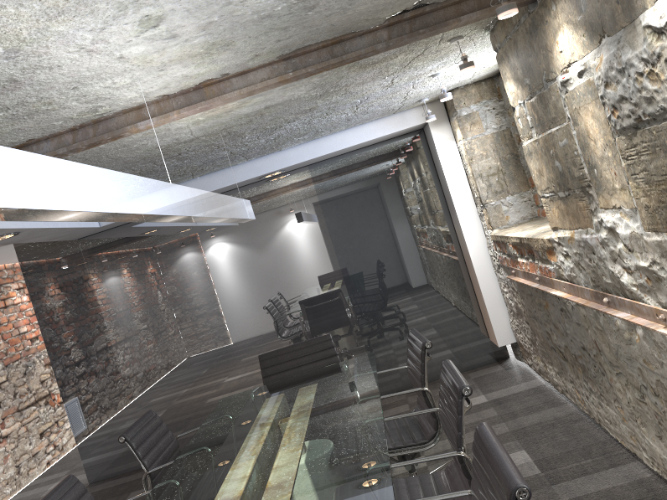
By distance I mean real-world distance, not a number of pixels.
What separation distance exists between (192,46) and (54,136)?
902mm

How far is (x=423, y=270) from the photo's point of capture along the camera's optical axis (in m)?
6.14

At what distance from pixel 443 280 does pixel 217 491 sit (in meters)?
3.88

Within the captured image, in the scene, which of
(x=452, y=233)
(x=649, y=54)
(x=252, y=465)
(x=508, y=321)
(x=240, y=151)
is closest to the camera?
(x=649, y=54)

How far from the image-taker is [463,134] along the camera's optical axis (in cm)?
539

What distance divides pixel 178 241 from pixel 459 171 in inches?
93.7

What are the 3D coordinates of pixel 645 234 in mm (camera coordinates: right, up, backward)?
(1053, 54, -2535)

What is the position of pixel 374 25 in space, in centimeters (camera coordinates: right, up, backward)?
(16, 88, -290)

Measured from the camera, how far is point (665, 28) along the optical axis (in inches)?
75.6

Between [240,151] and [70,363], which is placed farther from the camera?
[70,363]

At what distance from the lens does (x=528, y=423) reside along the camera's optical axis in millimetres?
4432

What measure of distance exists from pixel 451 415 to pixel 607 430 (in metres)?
1.71

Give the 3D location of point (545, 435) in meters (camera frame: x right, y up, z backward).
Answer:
(1.17, -1.02, -4.16)

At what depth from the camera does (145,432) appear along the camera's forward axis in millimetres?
3555

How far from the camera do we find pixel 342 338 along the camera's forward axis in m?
6.20

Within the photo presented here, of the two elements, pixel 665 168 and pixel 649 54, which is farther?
pixel 665 168

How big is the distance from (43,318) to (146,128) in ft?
12.6

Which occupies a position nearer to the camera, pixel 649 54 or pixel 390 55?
pixel 649 54

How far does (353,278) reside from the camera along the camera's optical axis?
6.15m

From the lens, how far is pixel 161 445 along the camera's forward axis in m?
3.62

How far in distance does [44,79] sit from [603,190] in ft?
6.57

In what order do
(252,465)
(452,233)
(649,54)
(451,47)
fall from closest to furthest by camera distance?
(649,54) → (252,465) → (451,47) → (452,233)

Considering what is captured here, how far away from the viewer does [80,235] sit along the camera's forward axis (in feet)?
19.7
